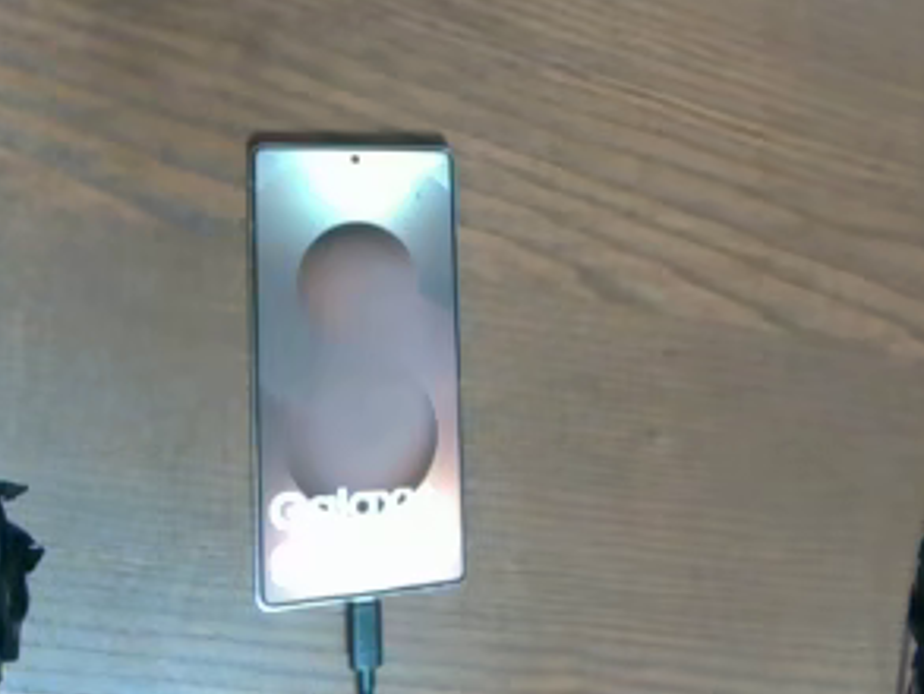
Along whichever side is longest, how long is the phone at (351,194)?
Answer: 16.5 cm.
